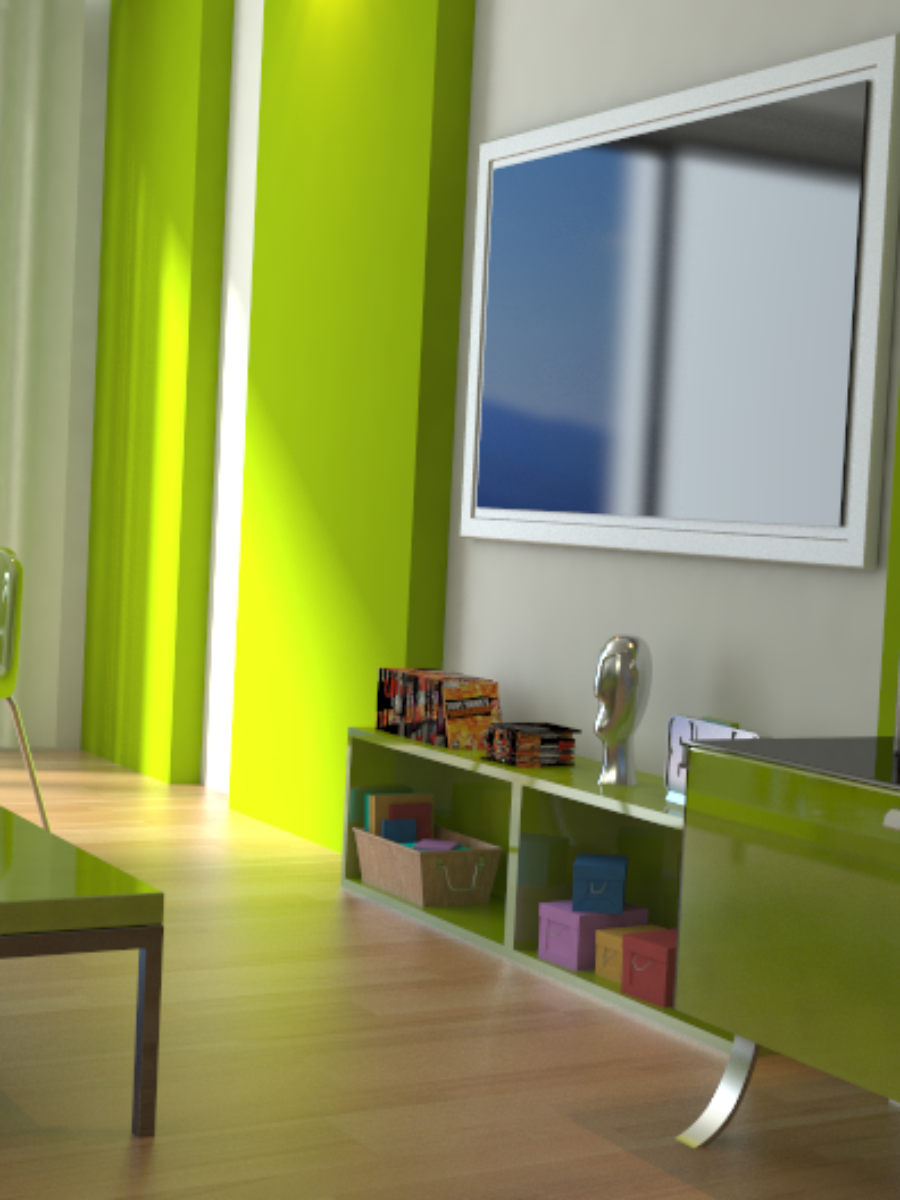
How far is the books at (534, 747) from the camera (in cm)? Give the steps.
Endpoints: (482, 744), (575, 744)
Physical span ≈ 19.6 cm
Span in the image = 575 - 482 = 93 px
Focal length ≈ 2020 px
Depth = focal length × physical span / span in the image = 2020 × 19.6 / 93 = 425.7 cm
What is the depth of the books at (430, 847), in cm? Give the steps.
Endpoints: (402, 846), (465, 846)
Physical span ≈ 14.2 cm
Span in the image = 465 - 402 = 63 px
Depth = focal length × physical span / span in the image = 2020 × 14.2 / 63 = 455.3 cm
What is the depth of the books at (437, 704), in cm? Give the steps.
Endpoints: (377, 695), (498, 717)
Physical span ≈ 28.3 cm
Span in the image = √((498 - 377)² + (717 - 695)²) = 123 px
Depth = focal length × physical span / span in the image = 2020 × 28.3 / 123 = 464.8 cm
